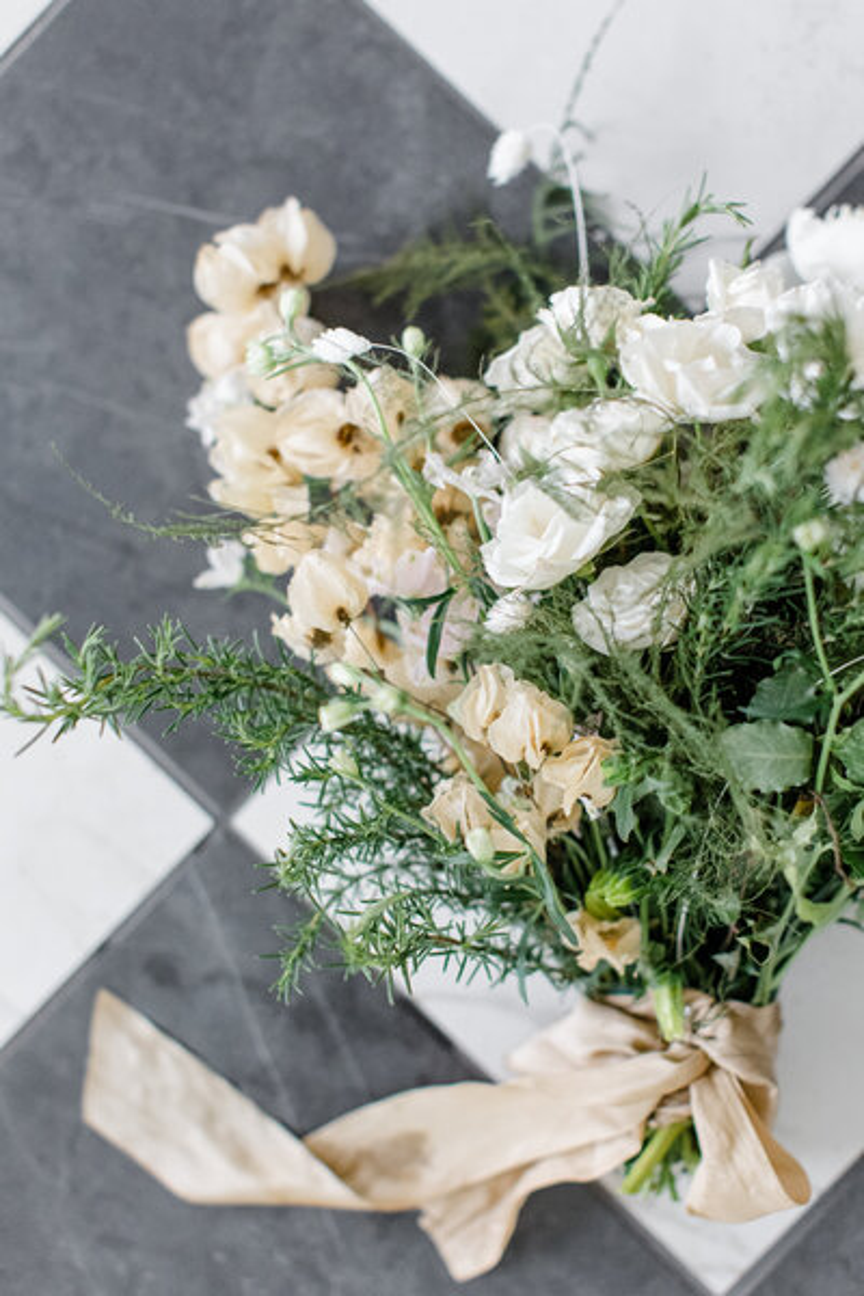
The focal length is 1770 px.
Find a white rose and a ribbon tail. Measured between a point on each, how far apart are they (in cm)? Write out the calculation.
White rose: pixel (590, 439), depth ≈ 58.5 cm
Ribbon tail: pixel (193, 1122), depth ≈ 88.2 cm
Difference across the image ≈ 35.0 cm
Depth difference = 88.2 − 58.5 = 29.7 cm
Total distance = √(difference across the image² + depth difference²) = √(35.0² + 29.7²) = 45.9 cm
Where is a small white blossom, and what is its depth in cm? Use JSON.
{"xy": [551, 534], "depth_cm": 57.0}
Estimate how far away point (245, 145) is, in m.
0.905
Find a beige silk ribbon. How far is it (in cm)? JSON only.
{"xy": [461, 1126], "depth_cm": 84.6}
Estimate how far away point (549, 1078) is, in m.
0.819
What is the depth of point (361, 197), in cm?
90.0
